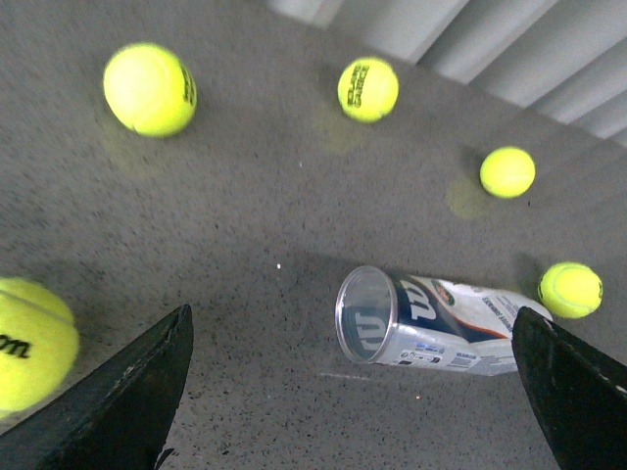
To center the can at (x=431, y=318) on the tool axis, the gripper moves 8 centimetres to the right and 13 centimetres down.
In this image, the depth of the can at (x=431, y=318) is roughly 30 centimetres.
